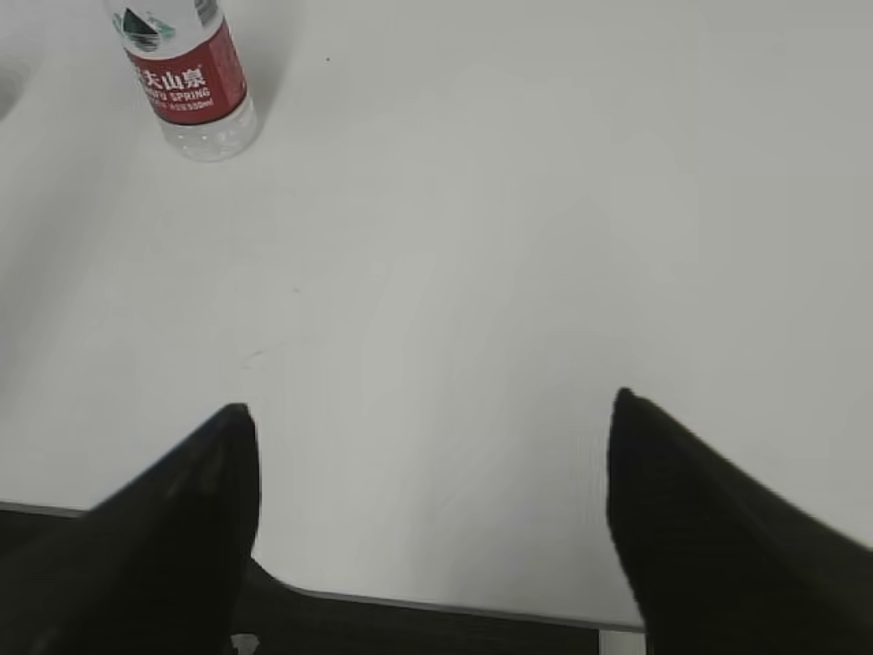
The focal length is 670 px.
1. What is the forward (approach-axis) distance from the jaw tips to the bottle, in cm?
31
2. In the hand cam, gripper up or down to aim squarely at the bottle?
up
